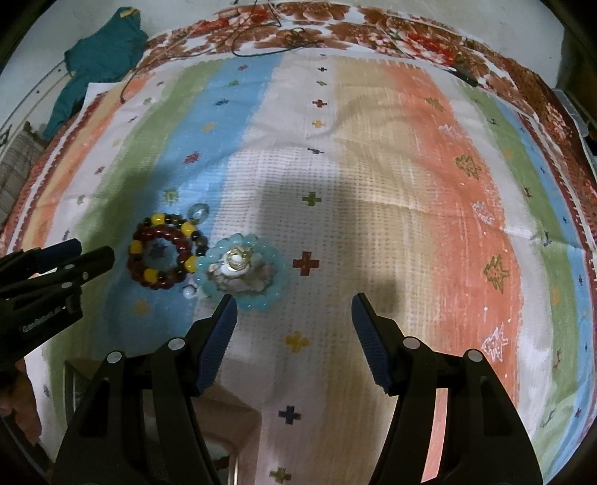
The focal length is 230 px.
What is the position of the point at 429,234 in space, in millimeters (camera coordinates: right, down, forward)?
(115, -8, 179)

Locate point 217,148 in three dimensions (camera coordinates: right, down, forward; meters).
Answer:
(-0.091, -0.107, 0.232)

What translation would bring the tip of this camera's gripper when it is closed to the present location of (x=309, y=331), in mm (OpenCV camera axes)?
(7, 25, 24)

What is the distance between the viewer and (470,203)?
0.191m

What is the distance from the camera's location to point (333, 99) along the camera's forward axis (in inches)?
10.49

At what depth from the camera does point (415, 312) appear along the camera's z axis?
6.09 inches

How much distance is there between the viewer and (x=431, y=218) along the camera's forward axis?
0.606ft

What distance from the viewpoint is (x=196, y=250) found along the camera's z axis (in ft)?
0.602

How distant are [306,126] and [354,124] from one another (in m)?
0.057

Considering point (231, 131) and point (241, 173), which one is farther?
point (231, 131)

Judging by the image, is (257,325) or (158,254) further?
(158,254)

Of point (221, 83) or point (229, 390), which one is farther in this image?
point (221, 83)

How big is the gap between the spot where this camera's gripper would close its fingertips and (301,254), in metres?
0.055

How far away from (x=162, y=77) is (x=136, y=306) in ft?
1.660

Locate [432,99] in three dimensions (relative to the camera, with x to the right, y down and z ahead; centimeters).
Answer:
(22.2, -23.9, 27.6)

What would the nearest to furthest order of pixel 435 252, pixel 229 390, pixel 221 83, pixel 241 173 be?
1. pixel 229 390
2. pixel 435 252
3. pixel 241 173
4. pixel 221 83

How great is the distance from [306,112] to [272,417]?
1.030ft

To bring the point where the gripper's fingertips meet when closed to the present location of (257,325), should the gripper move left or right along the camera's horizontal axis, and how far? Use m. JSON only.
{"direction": "left", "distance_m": 0.031}

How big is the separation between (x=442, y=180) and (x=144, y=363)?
0.276 m

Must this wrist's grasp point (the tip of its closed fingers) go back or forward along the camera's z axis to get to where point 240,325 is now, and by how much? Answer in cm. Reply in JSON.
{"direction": "forward", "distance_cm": 2.9}

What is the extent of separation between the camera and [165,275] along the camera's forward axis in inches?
6.45

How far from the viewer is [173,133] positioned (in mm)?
256

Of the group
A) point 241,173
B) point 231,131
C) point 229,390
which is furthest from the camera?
point 231,131

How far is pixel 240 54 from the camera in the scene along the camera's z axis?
0.367 metres

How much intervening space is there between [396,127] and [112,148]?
0.427 m

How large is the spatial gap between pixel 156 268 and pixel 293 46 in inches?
20.52

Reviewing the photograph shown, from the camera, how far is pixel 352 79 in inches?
11.55
